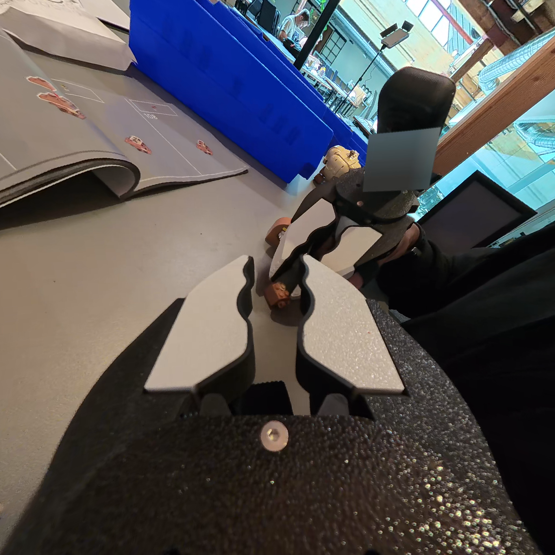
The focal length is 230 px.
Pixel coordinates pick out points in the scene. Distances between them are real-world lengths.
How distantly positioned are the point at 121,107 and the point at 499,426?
0.453 metres

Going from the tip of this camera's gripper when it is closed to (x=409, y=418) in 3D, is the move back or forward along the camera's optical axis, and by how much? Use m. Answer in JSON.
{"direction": "back", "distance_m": 0.087}

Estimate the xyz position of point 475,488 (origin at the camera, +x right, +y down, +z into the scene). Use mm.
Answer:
(38, 41, 45)

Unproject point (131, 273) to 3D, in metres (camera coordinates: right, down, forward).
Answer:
(-0.096, -0.003, 0.153)

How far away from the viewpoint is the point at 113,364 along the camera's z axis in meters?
0.067

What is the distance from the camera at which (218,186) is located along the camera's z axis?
10.56 inches

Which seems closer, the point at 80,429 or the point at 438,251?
the point at 80,429

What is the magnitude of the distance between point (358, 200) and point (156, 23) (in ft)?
1.041

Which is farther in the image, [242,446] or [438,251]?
[438,251]

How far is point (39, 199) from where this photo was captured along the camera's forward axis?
0.144m

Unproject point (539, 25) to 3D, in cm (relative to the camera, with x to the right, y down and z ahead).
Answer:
(401.8, -386.3, 356.7)

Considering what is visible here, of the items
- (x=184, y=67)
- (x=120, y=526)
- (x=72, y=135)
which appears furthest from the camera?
(x=184, y=67)

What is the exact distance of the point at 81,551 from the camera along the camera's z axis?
3.6 cm

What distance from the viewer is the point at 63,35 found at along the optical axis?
217mm

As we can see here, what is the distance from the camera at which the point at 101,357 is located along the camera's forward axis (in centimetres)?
11.9

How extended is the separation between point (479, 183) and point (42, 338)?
112.9 centimetres

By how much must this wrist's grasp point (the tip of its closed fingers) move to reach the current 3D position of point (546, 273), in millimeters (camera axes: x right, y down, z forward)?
(273, 6, 93)

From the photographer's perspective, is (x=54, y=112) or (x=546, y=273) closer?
(x=54, y=112)

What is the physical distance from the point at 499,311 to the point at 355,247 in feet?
0.600

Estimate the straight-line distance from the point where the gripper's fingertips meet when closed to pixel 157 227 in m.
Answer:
0.108

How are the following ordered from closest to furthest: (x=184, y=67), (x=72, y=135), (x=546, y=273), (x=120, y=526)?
(x=120, y=526) < (x=72, y=135) < (x=546, y=273) < (x=184, y=67)

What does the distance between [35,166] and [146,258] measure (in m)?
0.071

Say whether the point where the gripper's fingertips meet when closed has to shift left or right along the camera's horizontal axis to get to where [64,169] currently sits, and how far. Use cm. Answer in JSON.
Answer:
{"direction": "left", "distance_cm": 11.8}

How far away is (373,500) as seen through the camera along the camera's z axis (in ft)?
0.134

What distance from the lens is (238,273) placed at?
0.357ft

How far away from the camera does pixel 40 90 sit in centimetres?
14.1

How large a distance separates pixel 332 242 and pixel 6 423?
24.3 cm
